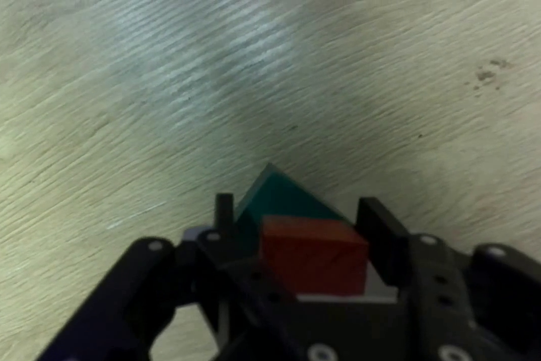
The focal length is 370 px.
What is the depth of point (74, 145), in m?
0.230
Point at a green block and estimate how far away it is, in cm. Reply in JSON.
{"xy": [275, 195], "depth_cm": 17.4}
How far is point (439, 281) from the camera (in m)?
0.094
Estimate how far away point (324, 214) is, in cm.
17.6
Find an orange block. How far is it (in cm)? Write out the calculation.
Pixel: (313, 250)
Opposite edges: (259, 252), (367, 259)
Size in pixels = √((367 − 259)² + (259 − 252)²) = 108 px
Real size ≈ 4.3 cm
Depth = focal length × real size / size in pixels = 370 × 4.3 / 108 = 14.7 cm
